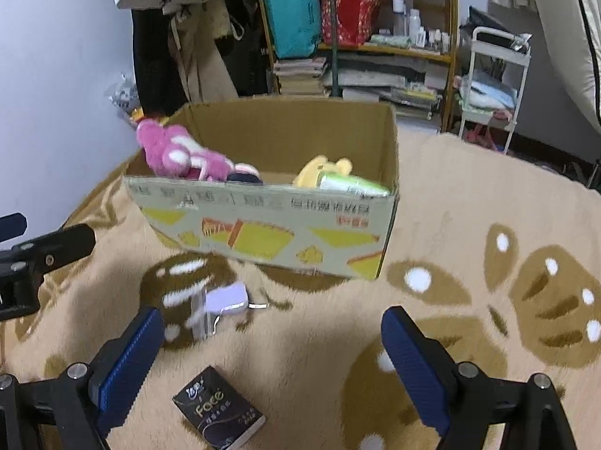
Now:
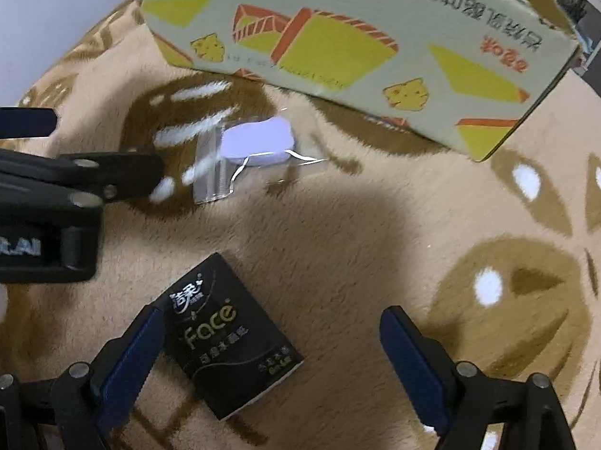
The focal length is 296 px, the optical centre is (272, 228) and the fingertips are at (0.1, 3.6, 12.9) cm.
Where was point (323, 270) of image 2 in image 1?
[273, 369]
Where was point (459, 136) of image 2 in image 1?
[353, 269]
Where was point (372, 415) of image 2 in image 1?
out of view
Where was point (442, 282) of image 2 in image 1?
[353, 364]
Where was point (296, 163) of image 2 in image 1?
[252, 310]
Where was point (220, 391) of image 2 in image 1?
[219, 437]
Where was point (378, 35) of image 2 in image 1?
[281, 228]
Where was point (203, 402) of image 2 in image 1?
out of view
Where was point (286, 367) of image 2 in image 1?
[253, 418]
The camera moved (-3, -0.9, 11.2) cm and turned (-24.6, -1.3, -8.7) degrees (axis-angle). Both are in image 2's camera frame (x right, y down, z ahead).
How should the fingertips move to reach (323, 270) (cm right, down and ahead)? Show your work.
In image 1: (273, 369)
Lens distortion: too large to triangulate
Depth ~ 14.7 cm
Right of the camera = (x - centre x) * depth / focal length = (323 - 272) * 14.7 / 296 = 2.5 cm
Down from the camera = (y - centre y) * depth / focal length = (270 - 228) * 14.7 / 296 = 2.1 cm
From the fingertips = (right, down, depth) - fingertips = (2.5, 2.1, 14.7) - (0.1, 3.6, 12.9) = (2.4, -1.5, 1.8) cm
Would closing now pinch that exact spot? no
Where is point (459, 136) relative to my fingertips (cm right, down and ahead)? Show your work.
In image 1: (353, 269)
Lens distortion: too large to triangulate
Depth ~ 14.3 cm
Right of the camera ~ 11.1 cm
Down from the camera ~ -5.4 cm
From the fingertips = (right, down, depth) - fingertips = (11.1, -5.4, 14.3) - (0.1, 3.6, 12.9) = (11.0, -9.0, 1.4) cm
Would closing now pinch that exact spot? no
